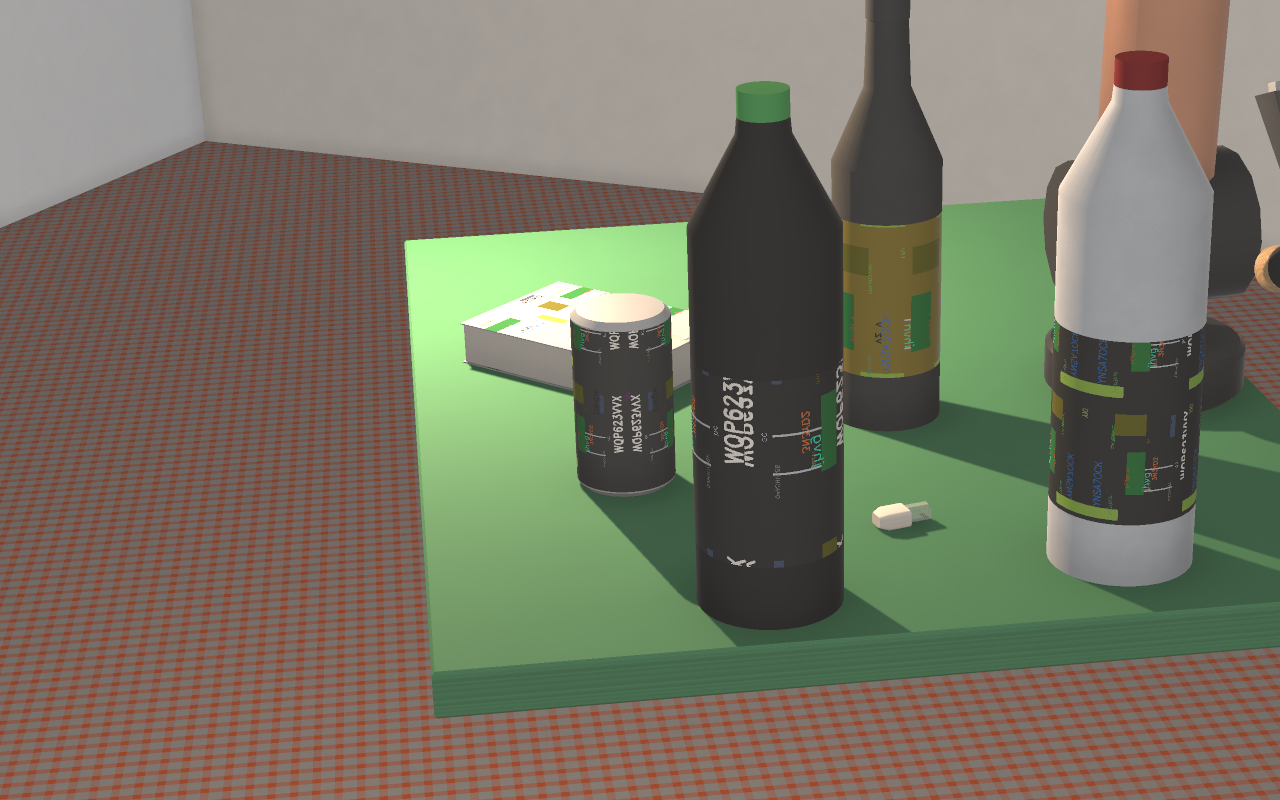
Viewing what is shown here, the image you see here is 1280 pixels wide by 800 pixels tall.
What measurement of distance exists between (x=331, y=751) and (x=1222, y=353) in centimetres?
169.6

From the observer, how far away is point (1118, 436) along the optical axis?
4.460ft

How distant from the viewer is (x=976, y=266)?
1.960 meters

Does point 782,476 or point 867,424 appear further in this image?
point 867,424

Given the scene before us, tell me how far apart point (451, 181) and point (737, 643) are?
4.274 metres

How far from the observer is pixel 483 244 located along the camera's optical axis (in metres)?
2.063

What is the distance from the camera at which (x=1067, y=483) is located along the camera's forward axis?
139.1cm

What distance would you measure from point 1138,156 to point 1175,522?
0.226 metres

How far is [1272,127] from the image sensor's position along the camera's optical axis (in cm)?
135.6

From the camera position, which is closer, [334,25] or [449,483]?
[449,483]

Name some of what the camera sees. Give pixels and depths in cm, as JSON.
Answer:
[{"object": "bottle", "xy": [767, 378], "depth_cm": 129.9}]

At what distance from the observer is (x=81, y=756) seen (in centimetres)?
306.4

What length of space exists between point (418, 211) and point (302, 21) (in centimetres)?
70.4

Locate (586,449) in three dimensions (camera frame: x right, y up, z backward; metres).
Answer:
(-0.035, -0.033, -1.537)

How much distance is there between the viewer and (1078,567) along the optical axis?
140.3 centimetres

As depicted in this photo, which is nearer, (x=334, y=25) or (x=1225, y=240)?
(x=1225, y=240)

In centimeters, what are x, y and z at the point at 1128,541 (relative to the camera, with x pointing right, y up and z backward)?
(28.9, -8.4, -138.3)

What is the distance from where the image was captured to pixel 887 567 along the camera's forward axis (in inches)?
56.24
